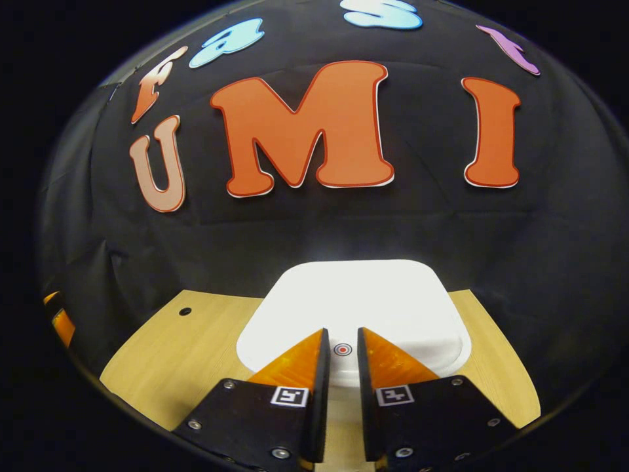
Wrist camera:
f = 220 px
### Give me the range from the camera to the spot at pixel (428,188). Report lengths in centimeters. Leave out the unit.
33.9

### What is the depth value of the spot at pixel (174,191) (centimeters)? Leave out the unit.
44.4

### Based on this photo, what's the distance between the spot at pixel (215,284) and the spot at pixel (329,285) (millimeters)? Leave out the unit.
529

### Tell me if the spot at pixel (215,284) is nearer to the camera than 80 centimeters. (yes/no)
yes

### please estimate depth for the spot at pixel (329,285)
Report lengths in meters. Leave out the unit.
0.234

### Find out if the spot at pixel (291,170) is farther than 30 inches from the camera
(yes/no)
no

